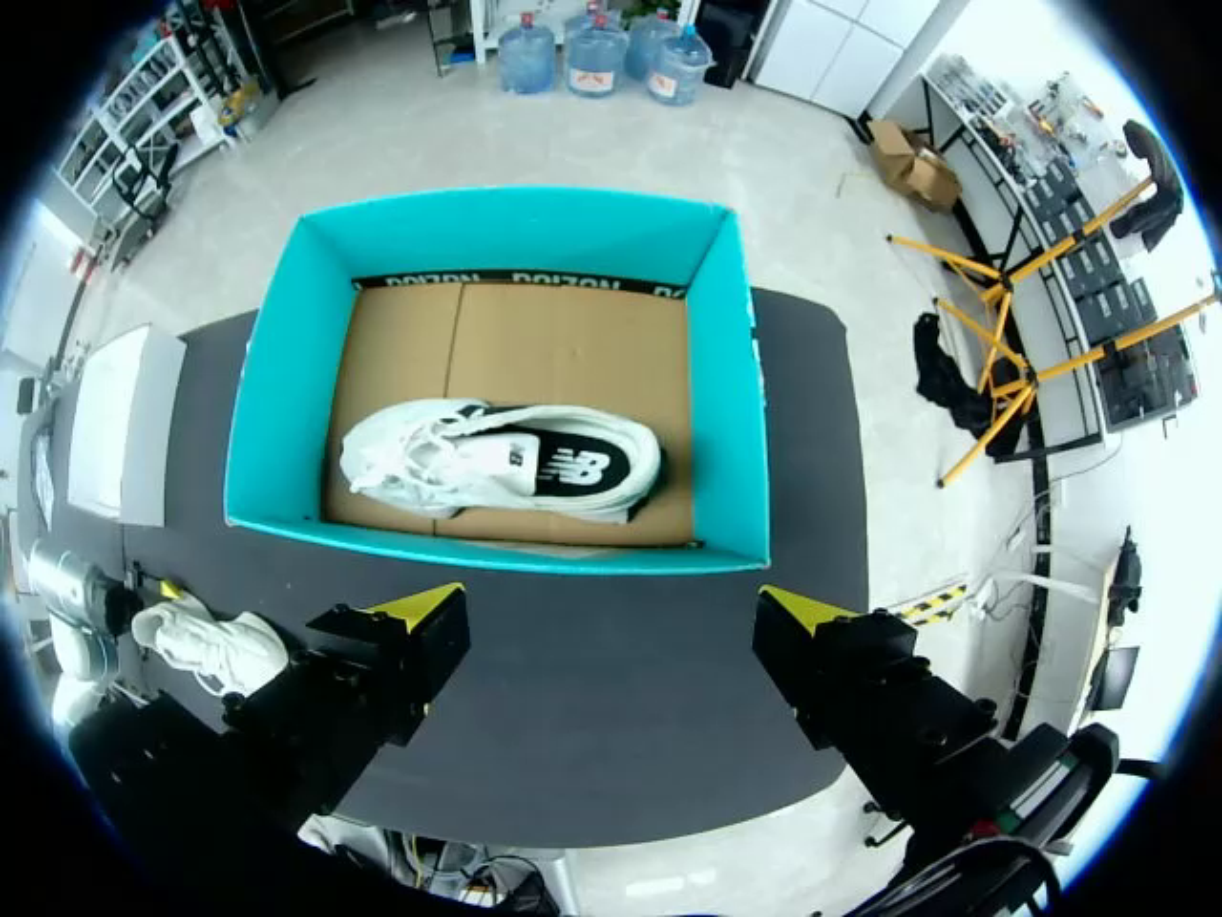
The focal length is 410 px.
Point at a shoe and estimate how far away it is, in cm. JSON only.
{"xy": [434, 457], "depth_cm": 29.5}
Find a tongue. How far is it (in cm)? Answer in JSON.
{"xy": [506, 457], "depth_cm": 29.6}
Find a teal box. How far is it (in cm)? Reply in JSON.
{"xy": [669, 247], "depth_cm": 34.5}
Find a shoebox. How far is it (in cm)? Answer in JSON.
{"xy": [604, 300], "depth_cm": 41.8}
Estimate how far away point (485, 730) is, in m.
0.335
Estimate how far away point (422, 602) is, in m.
0.085
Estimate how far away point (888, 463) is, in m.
1.302
